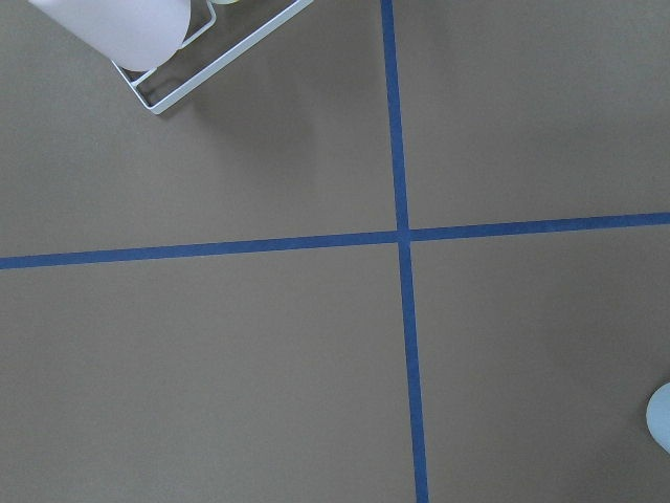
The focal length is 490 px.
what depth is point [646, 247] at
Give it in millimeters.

Roughly 391 millimeters from the viewpoint.

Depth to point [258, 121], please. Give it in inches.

About 16.4 inches from the camera.

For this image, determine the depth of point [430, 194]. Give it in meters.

0.405 meters or so.

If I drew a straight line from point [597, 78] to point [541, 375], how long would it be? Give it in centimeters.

Around 24.8 centimeters.

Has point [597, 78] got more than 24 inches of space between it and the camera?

No.

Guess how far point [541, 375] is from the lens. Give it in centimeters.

I'd say 39.3 centimeters.

